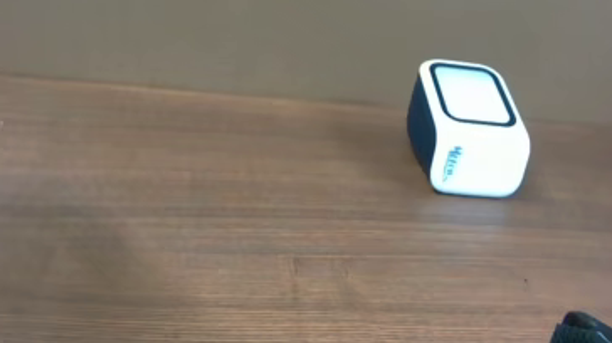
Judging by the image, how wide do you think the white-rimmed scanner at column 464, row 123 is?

Roughly 11.6 centimeters.

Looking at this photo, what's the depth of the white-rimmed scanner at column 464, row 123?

48.7 centimeters.

